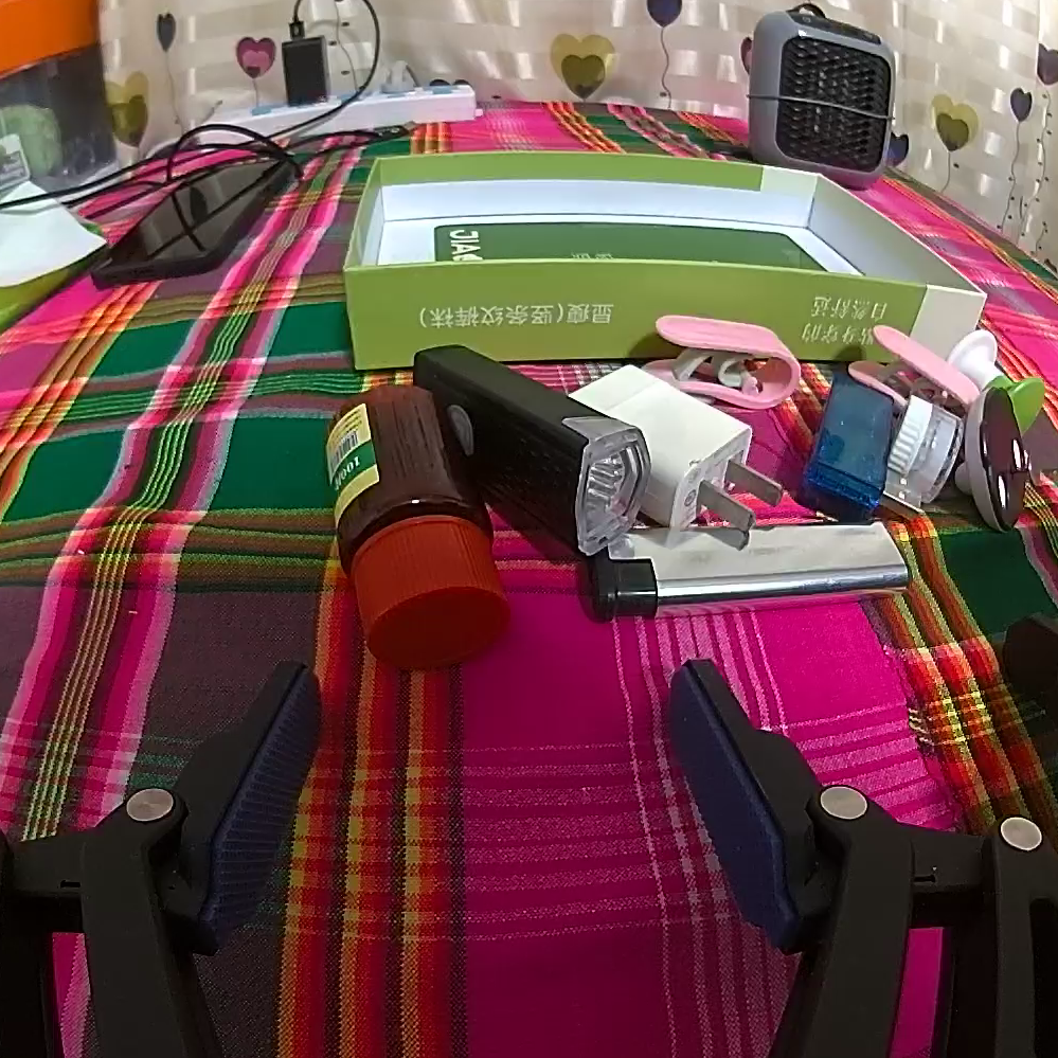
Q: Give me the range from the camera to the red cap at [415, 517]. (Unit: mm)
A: The red cap at [415, 517] sits about 118 mm away.
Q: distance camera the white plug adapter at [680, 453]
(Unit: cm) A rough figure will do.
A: 14 cm or so.
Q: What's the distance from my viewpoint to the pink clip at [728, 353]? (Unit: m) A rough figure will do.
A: The camera is 0.18 m from the pink clip at [728, 353].
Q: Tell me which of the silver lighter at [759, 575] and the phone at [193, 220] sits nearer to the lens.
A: The silver lighter is closer.
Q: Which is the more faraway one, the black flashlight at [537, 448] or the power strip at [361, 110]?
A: The more distant is the power strip.
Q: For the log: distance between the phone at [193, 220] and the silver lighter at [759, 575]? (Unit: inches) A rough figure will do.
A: About 13 in, straight-line.
